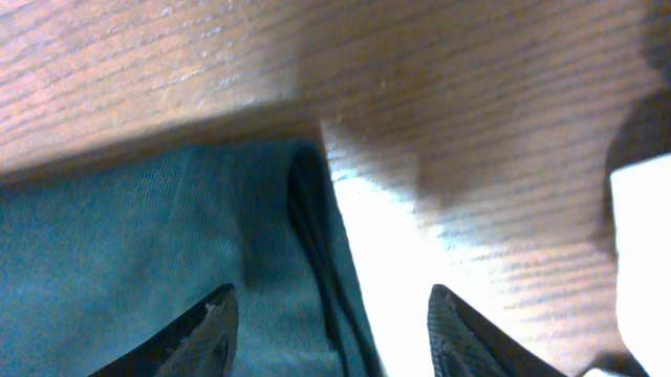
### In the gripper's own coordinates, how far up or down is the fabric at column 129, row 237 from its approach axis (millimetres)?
Looks like 4 mm up.

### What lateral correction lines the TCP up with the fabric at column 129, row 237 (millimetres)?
73 mm to the left, roughly.

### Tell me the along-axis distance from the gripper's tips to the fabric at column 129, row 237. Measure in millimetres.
Around 31 mm forward.

